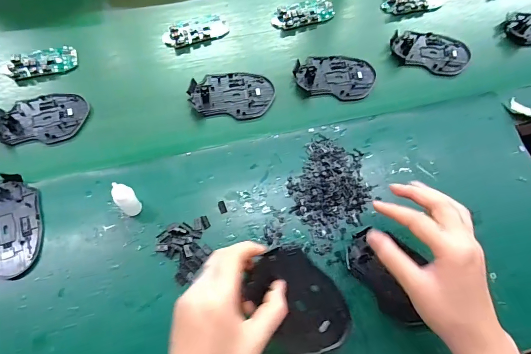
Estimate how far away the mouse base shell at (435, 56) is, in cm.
49.7
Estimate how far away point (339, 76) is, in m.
0.47
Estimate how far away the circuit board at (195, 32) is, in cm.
50.5
